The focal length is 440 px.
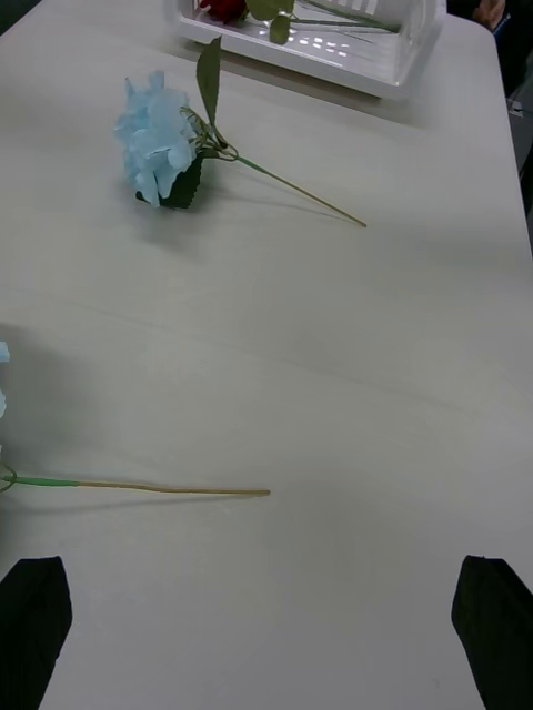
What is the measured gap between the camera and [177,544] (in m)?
0.305

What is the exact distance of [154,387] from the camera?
360mm

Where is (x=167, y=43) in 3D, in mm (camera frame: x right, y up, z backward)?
(-141, 454, -625)

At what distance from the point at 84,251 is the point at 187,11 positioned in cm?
43.4

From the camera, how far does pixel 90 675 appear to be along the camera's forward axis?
10.29 inches

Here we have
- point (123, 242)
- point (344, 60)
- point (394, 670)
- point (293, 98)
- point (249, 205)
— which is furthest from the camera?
point (344, 60)

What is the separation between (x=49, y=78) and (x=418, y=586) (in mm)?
682

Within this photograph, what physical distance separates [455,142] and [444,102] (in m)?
0.104

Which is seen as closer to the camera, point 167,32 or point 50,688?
point 50,688

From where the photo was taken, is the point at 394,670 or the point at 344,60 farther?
the point at 344,60

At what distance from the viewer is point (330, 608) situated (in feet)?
0.988

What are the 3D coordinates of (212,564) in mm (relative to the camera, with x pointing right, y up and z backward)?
(-36, -146, -303)

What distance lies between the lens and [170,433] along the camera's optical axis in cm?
34.4

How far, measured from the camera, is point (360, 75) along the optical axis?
0.592 m

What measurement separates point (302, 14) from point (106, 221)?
0.560 m

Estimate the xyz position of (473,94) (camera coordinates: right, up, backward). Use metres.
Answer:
(0.345, 0.430, -0.709)

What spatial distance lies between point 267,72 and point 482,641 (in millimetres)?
720

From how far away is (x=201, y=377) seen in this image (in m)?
0.372

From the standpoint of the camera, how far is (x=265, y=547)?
0.314 meters

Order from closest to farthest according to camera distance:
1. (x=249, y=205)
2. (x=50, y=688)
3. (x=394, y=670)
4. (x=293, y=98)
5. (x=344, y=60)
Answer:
(x=50, y=688) < (x=394, y=670) < (x=249, y=205) < (x=293, y=98) < (x=344, y=60)

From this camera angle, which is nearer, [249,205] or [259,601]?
[259,601]

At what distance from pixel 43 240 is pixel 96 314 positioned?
102 mm

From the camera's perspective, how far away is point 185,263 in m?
0.430
